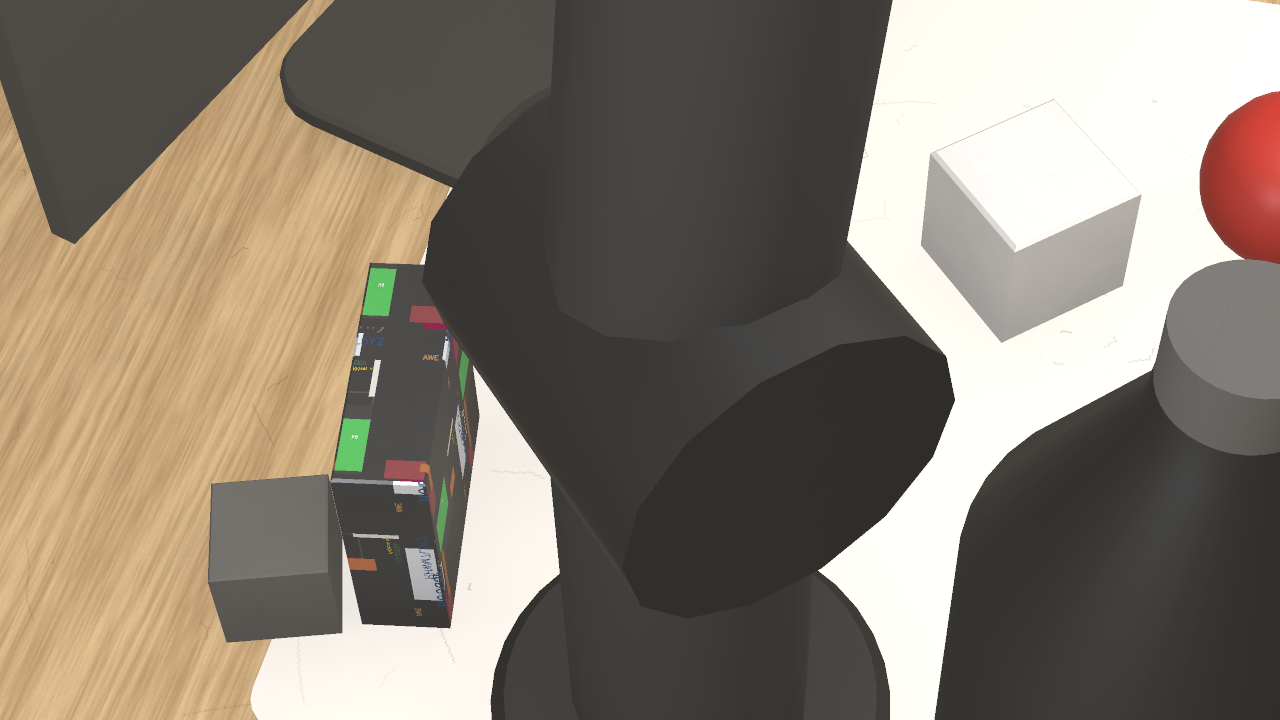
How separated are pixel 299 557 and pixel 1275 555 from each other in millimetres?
359

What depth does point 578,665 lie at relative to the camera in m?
0.641

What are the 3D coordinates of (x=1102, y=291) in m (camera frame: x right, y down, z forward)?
(0.154, -0.023, 0.805)

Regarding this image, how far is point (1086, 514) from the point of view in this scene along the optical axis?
43.5 centimetres

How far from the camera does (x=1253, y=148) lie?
77.9 cm

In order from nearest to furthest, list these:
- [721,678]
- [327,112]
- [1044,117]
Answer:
[721,678], [1044,117], [327,112]

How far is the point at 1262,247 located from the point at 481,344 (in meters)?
0.340

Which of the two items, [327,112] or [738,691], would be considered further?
[327,112]

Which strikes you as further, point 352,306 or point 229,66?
point 352,306

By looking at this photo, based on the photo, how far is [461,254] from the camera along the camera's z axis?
54.4 centimetres

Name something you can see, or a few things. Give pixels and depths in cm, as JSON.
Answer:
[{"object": "box", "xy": [405, 454], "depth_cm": 68.0}]

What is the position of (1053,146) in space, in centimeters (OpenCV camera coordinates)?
(13.5, -6.9, 78.4)

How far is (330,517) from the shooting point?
2.382 feet

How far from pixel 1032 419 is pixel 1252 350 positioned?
378 millimetres

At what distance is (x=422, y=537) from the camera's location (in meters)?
0.695

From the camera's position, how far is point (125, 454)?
78.1 centimetres

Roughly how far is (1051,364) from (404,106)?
0.808 feet

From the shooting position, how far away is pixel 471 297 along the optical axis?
544mm
